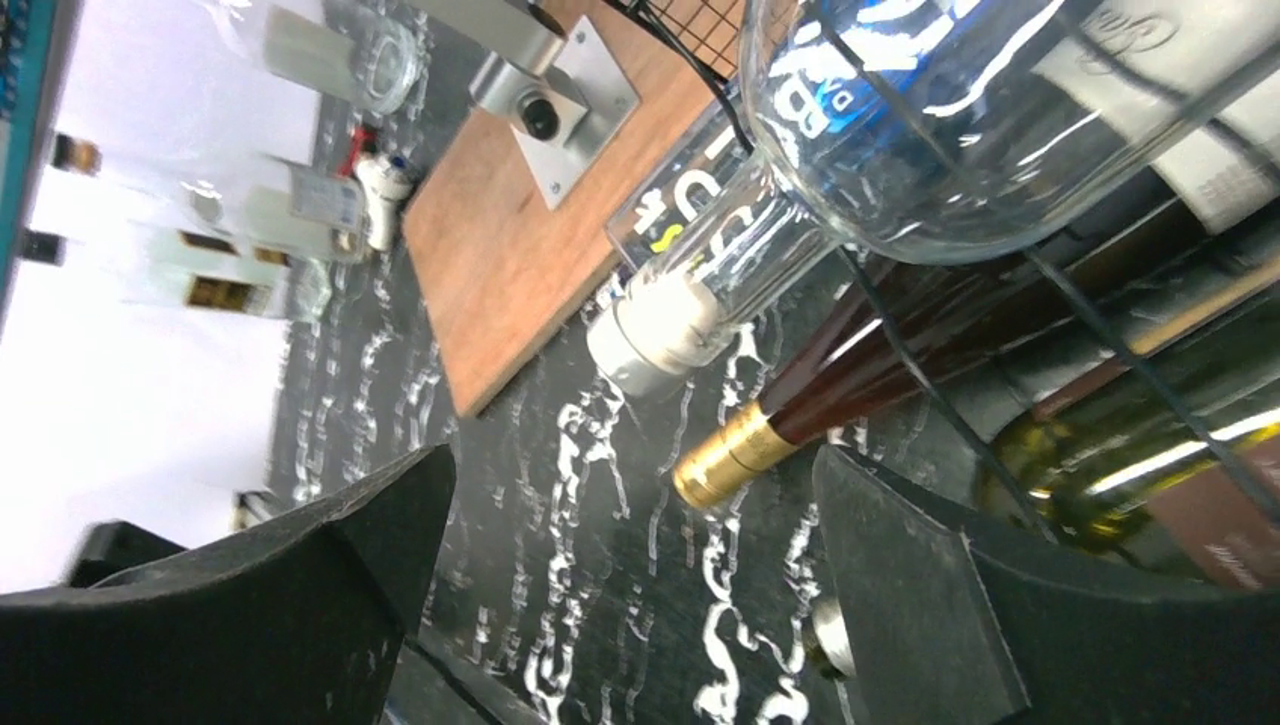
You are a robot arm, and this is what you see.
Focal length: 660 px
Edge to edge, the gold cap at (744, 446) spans 2.6cm.
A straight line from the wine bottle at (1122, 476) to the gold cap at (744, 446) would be 14.5cm long.
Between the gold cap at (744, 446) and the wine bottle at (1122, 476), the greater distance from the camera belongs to the gold cap.
